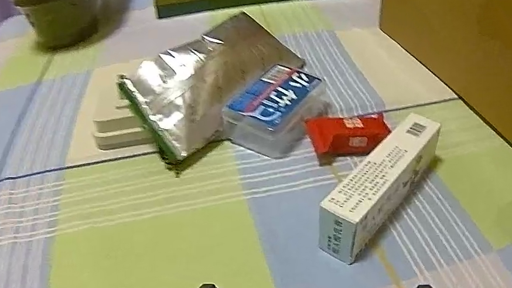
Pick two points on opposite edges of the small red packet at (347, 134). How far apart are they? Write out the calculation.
True size ≈ 3.1 cm
Edge pixels: (347, 117), (349, 156)
Apparent size = √((349 − 347)² + (156 − 117)²) = 39 px
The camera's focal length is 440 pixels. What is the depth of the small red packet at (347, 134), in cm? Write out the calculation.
Depth = focal length × true size / apparent size = 440 × 3.1 / 39 = 35.0 cm
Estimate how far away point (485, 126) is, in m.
0.386
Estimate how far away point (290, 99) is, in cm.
34.9
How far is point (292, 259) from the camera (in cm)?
27.1
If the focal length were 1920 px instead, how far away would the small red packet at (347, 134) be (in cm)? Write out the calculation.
Depth = focal length × true size / apparent size = 1920 × 3.1 / 39 = 152.6 cm
